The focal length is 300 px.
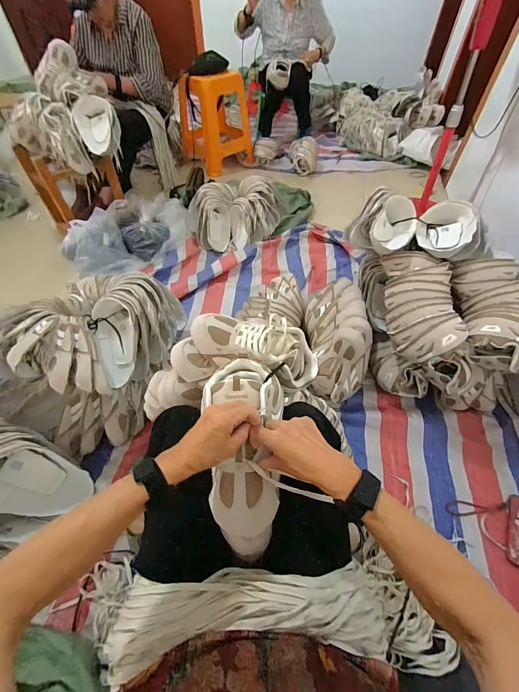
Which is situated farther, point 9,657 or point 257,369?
point 257,369

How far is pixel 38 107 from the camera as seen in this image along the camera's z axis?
113.4 cm

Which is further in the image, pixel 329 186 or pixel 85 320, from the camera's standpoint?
pixel 329 186

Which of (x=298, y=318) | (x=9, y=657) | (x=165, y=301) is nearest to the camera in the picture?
(x=9, y=657)

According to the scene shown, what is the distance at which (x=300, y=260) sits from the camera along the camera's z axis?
135.2 cm

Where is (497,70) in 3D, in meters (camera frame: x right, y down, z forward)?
(1.082, -1.255, 1.349)

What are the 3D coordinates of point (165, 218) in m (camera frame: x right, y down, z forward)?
(-0.454, -0.621, 1.451)

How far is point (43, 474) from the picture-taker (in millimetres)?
715

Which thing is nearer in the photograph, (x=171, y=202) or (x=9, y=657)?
(x=9, y=657)

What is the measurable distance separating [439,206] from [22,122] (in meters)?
1.571

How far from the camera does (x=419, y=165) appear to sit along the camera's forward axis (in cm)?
180.2

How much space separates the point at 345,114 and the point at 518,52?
1.102 meters

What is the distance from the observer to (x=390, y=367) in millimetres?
864

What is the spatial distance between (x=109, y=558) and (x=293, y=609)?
1.679 feet

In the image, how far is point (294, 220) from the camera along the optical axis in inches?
57.34

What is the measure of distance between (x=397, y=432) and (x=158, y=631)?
0.738m

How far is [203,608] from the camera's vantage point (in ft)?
1.217

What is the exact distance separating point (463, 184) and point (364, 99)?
1007 millimetres

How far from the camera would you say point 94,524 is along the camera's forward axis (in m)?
0.290

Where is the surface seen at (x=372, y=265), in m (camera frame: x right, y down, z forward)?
(0.394, -0.281, 1.039)

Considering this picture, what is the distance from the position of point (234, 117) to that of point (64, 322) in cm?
206.6

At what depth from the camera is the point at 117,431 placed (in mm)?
819

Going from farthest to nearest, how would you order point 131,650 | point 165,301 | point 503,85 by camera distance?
point 503,85, point 165,301, point 131,650
